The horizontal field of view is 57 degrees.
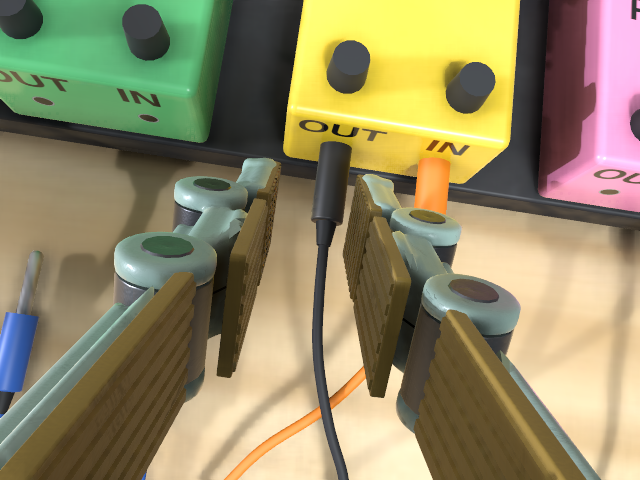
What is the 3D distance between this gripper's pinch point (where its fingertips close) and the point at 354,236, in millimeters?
14

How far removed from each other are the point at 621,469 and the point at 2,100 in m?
0.34

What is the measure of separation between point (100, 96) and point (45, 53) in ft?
0.08

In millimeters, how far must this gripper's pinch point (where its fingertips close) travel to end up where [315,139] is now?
66

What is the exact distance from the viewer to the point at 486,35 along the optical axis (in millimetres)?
243

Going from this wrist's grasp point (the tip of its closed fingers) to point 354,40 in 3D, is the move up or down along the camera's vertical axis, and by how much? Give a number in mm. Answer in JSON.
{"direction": "up", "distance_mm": 71}

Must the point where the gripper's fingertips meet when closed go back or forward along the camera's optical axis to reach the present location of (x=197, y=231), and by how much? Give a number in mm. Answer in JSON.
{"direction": "back", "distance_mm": 57}

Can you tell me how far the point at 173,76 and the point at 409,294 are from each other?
135 millimetres

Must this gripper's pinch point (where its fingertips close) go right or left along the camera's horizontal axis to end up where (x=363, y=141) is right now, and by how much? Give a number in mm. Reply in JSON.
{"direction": "right", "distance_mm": 21}

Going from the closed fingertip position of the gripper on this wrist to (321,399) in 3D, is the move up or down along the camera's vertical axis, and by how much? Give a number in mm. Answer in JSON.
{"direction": "down", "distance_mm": 69}

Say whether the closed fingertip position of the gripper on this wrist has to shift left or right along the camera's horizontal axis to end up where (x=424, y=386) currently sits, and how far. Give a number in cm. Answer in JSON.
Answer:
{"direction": "right", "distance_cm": 2.5}

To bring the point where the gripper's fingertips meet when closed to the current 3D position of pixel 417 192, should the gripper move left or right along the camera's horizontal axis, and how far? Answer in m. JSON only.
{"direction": "right", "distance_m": 0.045}

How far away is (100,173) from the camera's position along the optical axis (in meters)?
0.30

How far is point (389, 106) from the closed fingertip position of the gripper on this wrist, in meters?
0.07

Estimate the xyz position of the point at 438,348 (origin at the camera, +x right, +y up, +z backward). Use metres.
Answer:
(0.024, -0.022, -0.122)

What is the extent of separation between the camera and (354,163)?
0.908 feet

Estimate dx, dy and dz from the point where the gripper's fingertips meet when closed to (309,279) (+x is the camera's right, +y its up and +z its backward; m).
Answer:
(-0.003, -0.023, -0.096)

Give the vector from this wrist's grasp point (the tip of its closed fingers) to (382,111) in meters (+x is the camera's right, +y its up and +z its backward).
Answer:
(0.027, 0.047, -0.032)

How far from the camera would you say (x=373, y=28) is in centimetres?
23.9

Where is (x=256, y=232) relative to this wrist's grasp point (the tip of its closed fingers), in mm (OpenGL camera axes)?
(-13, -1, 51)
